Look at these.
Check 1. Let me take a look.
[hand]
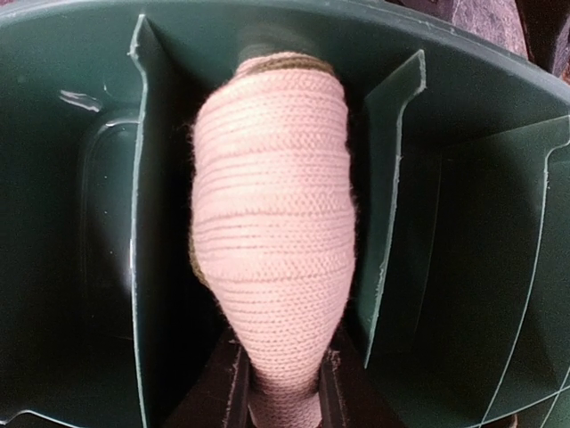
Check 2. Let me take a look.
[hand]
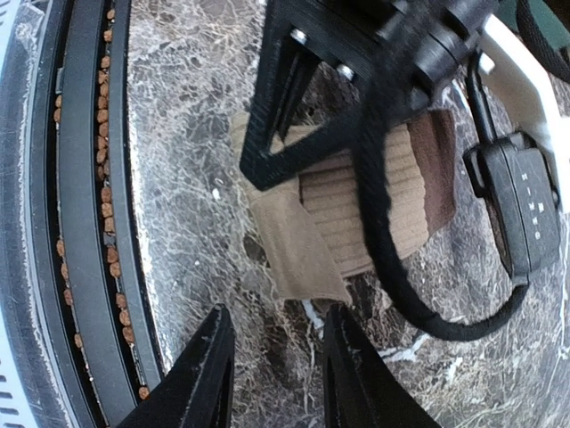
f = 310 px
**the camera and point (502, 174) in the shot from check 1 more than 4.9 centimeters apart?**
Yes.

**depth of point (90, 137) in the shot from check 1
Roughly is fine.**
13 centimeters.

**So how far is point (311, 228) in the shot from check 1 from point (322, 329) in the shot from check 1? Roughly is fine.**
2 centimeters.

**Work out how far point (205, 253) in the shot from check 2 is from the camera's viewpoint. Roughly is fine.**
14 centimeters.

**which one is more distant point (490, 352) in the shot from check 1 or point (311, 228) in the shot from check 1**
Point (490, 352) in the shot from check 1.

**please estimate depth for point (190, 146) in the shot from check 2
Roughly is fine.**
14 centimeters.

